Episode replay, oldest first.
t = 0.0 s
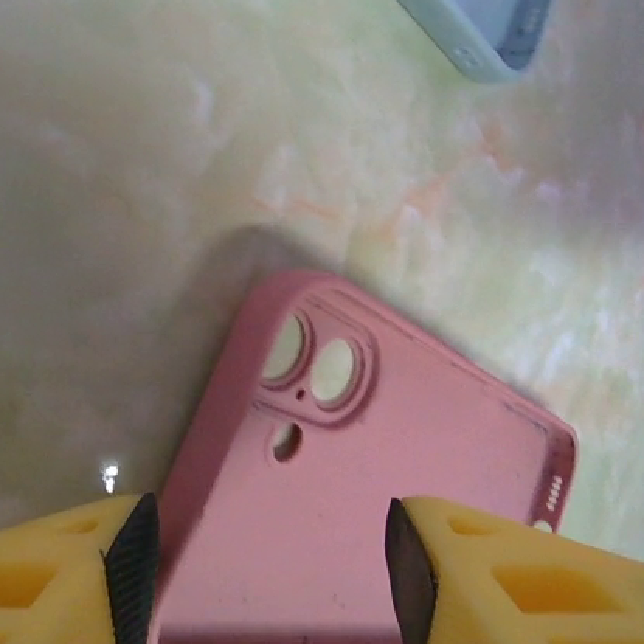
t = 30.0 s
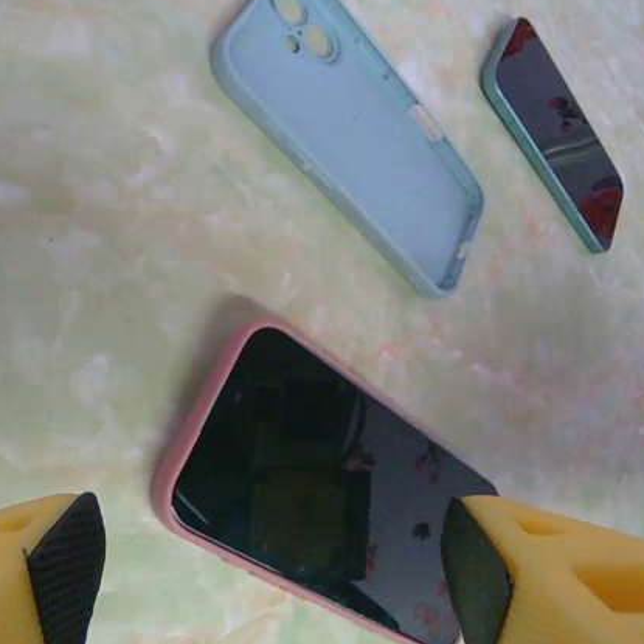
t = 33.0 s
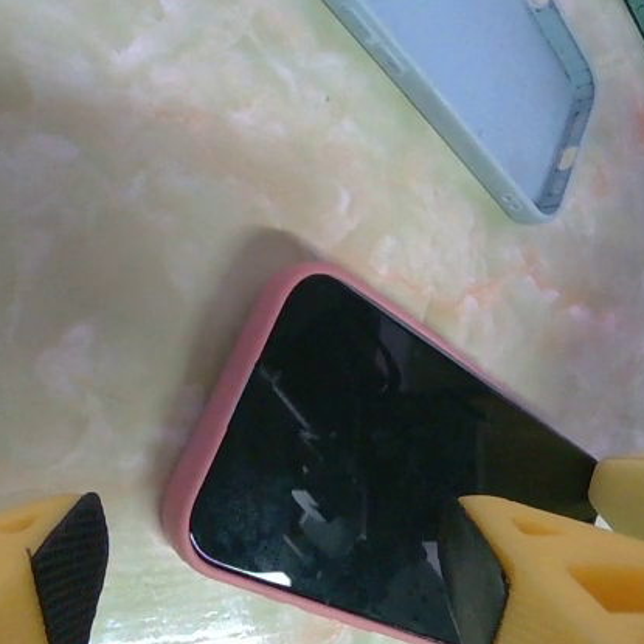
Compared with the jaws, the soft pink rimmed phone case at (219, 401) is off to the left.
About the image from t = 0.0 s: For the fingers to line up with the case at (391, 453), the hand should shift 3cm right.
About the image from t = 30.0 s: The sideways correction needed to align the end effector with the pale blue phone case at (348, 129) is 3cm right.
